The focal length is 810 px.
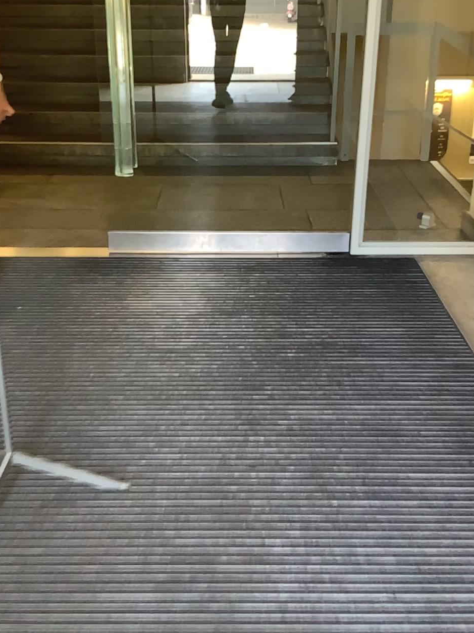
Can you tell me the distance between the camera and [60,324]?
3331 mm

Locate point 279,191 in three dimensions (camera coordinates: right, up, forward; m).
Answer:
(0.26, 0.75, 4.84)

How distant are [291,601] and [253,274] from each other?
6.86 feet

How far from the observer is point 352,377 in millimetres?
2938

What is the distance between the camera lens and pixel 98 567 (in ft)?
6.71

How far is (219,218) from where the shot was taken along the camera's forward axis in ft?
14.6

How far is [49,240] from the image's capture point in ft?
13.8

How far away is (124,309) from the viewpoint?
349 centimetres

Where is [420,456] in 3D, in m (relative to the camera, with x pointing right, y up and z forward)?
(0.56, -0.43, 2.49)

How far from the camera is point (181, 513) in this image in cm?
224

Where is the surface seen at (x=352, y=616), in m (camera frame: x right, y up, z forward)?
(0.27, -0.69, 1.91)

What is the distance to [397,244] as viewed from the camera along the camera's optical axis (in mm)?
4153

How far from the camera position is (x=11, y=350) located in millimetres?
3092

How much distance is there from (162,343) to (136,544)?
1162 millimetres

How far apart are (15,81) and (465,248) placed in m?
2.69

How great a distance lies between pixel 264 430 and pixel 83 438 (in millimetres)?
578
